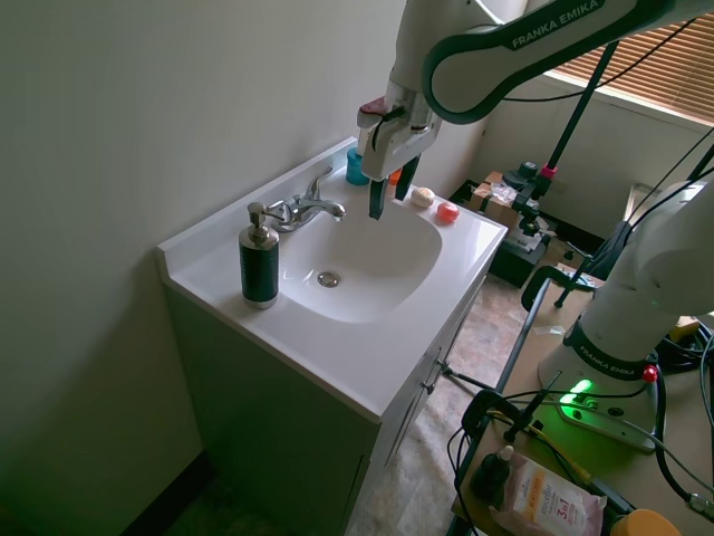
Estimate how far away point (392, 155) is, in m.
0.673
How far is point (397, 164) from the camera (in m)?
0.708
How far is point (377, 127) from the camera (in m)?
0.626
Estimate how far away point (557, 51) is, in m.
0.471
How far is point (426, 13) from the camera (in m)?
0.572
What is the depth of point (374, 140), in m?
0.636
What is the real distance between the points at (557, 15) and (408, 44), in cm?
20.4
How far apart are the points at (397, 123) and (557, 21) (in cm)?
25.6
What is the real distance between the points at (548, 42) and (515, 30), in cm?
3.7
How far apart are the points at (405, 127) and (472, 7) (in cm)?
17.5
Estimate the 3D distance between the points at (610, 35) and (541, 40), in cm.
6.5
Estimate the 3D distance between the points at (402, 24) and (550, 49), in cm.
22.1
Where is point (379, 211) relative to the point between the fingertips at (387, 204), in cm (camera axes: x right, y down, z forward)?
-1.7, 1.8, -4.6
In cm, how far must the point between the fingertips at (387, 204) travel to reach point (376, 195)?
7.0
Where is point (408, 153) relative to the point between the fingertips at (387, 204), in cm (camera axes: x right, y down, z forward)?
2.9, -7.2, -8.7
